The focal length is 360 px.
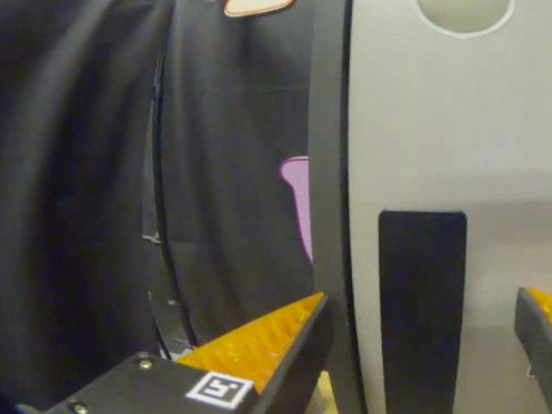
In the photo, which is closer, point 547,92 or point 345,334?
point 547,92

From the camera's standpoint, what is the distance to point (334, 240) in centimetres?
15.8

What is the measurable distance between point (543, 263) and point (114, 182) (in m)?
0.790

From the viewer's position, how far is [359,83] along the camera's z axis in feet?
0.482

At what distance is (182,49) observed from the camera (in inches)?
28.21

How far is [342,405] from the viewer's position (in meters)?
0.174

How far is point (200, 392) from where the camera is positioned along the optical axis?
0.271ft

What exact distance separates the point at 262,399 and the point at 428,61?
0.154 m

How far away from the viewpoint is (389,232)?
148mm

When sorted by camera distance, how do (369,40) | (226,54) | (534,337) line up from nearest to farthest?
(534,337) < (369,40) < (226,54)

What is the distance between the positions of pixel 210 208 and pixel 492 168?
0.661 m

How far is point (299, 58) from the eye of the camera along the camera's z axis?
60.0cm

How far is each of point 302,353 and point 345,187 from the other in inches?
3.21

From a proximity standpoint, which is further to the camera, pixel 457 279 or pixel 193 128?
pixel 193 128

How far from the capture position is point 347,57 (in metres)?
0.148

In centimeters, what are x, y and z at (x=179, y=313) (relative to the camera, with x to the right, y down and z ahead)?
(-26.5, 30.2, 86.8)

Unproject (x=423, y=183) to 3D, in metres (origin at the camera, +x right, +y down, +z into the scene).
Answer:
(0.060, -0.010, 0.140)

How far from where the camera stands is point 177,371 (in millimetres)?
93

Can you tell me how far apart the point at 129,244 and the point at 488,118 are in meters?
0.817

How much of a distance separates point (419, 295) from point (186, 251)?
0.718 m

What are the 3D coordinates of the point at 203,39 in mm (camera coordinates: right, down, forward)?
(-182, -380, 690)

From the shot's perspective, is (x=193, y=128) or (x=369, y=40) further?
(x=193, y=128)

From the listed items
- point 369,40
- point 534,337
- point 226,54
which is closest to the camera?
point 534,337
